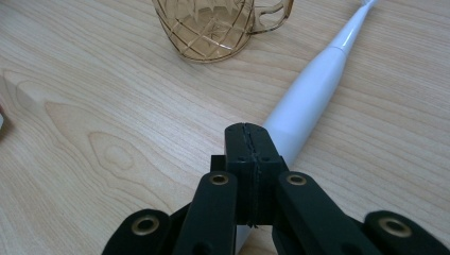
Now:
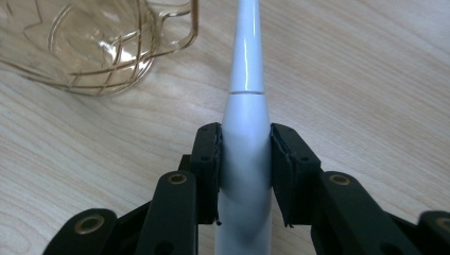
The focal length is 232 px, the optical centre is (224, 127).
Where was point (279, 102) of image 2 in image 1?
[351, 67]
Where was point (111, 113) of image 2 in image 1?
[214, 73]
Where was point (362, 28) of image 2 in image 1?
[415, 21]
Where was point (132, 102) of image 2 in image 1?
[230, 66]
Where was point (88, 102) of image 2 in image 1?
[196, 66]
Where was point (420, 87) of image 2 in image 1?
out of view
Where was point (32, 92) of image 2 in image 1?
[156, 61]
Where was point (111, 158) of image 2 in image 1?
[211, 102]
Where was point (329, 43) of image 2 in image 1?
[388, 30]
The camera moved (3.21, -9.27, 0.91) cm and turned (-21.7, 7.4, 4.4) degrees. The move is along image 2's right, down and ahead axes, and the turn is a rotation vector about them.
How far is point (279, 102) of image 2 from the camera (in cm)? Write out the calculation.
In image 1: (351, 67)
Lens distortion: small
With the camera's turn undone = (351, 67) rotated by (21.7, -7.4, -4.4) degrees = (326, -45)
Shift in y = -45 − 102 = -147 px
Pixels from centre = -45 − 127 = -172 px
Depth = (focal length × move down − pixels from centre × move ahead) ÷ shift = (232 × (-9.27) − (-172) × 0.91) ÷ (-147) = (-2150.64 − (-156.52)) ÷ (-147) = -1994.12 ÷ (-147) = 13.6 cm
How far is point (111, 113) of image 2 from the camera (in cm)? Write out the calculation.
In image 1: (214, 73)
Lens distortion: small
With the camera's turn undone = (214, 73) rotated by (21.7, -7.4, -4.4) degrees = (170, -34)
Shift in y = -34 − 113 = -147 px
Pixels from centre = -34 − 127 = -161 px
Depth = (focal length × move down − pixels from centre × move ahead) ÷ shift = (232 × (-9.27) − (-161) × 0.91) ÷ (-147) = (-2150.64 − (-146.51)) ÷ (-147) = -2004.13 ÷ (-147) = 13.6 cm
